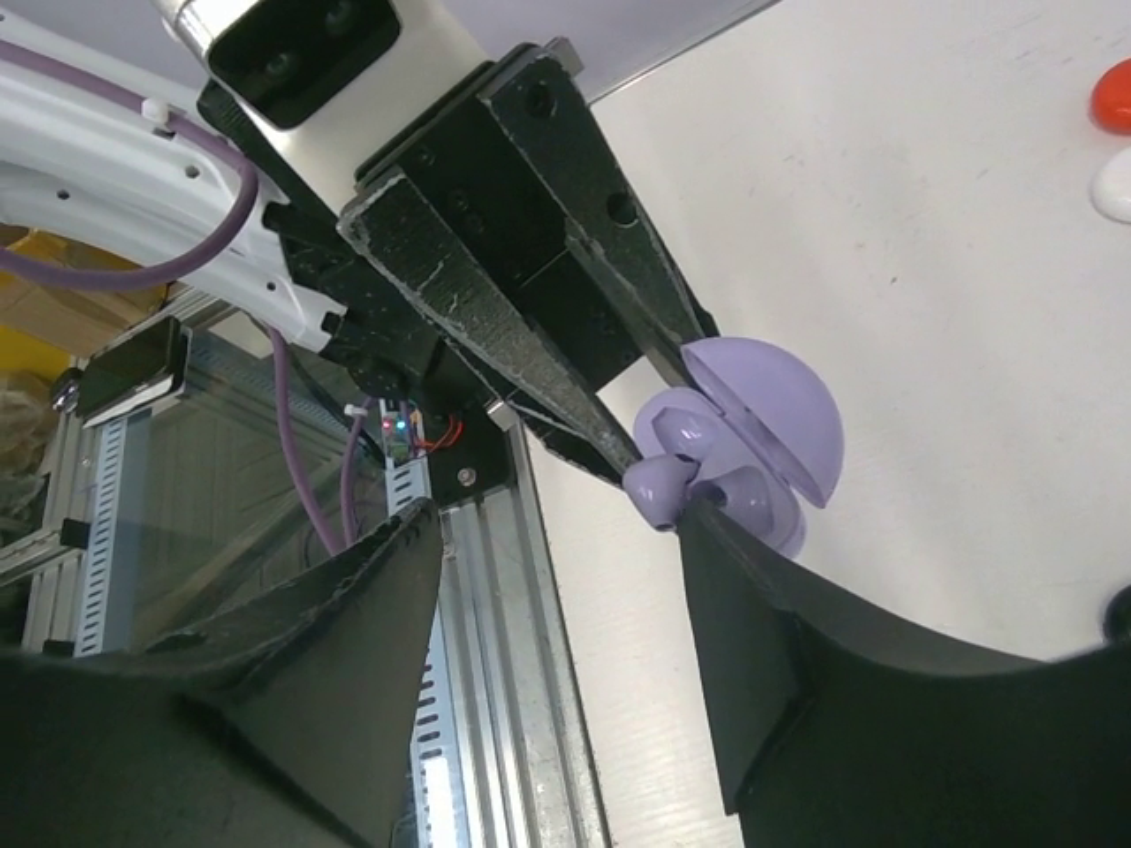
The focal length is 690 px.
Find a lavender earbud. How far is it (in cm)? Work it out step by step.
Location: (658, 481)
Opposite edges: (645, 517), (668, 454)
Size in the image = √((668 − 645)² + (517 − 454)²) = 67 px
True size ≈ 1.5 cm
Depth = focal length × true size / size in the image = 690 × 1.5 / 67 = 15.4 cm
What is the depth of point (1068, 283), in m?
0.393
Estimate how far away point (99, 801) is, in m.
0.045
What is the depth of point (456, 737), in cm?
45.3
